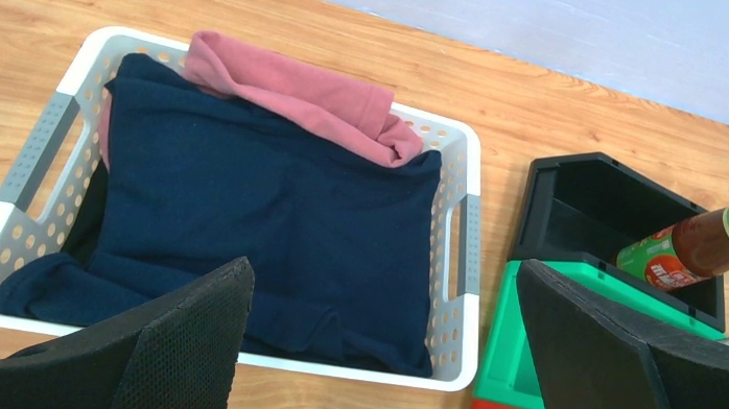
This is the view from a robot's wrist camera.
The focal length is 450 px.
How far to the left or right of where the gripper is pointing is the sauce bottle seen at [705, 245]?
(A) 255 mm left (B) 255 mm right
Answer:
B
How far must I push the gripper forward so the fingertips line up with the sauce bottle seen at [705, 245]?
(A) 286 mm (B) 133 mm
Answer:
B
